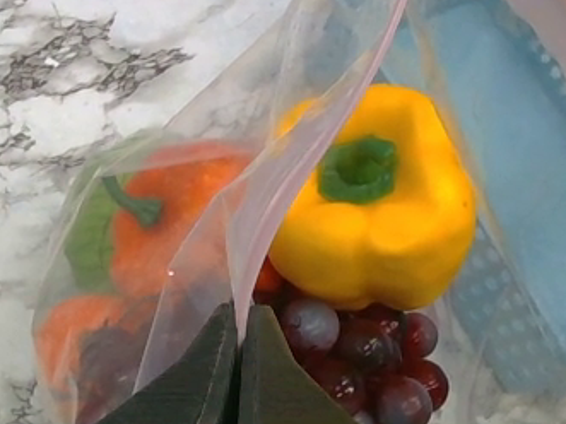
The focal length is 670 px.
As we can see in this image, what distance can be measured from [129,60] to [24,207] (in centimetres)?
12.2

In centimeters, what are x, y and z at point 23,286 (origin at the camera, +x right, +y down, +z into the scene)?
(-14.5, 4.2, 37.0)

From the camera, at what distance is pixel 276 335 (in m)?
0.121

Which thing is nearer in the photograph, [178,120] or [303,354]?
[303,354]

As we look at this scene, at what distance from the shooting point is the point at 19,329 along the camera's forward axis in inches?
14.23

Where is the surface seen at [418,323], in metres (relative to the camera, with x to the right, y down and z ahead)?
(0.053, 0.044, 0.260)

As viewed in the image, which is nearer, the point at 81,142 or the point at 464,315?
the point at 81,142

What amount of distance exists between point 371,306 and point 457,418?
0.751 feet

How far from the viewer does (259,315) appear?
5.36 inches

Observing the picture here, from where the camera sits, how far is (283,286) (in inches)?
9.32

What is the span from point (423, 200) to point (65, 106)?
0.921ft

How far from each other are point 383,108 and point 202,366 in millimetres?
147

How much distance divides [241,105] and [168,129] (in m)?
0.057

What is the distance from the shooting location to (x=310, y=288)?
0.226m

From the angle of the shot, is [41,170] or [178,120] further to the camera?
[178,120]

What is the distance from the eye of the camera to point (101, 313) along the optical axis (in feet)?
0.879

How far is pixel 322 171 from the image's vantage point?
0.735 feet

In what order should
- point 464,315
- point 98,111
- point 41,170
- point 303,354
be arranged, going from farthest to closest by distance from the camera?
1. point 464,315
2. point 98,111
3. point 41,170
4. point 303,354

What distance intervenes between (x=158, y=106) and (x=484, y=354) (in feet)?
0.896

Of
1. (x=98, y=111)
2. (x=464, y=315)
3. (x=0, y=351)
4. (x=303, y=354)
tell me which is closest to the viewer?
(x=303, y=354)

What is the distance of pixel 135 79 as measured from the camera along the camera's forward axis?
1.439 ft

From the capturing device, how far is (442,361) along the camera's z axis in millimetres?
440

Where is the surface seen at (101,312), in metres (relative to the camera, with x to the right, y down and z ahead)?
(-0.073, 0.041, 0.269)
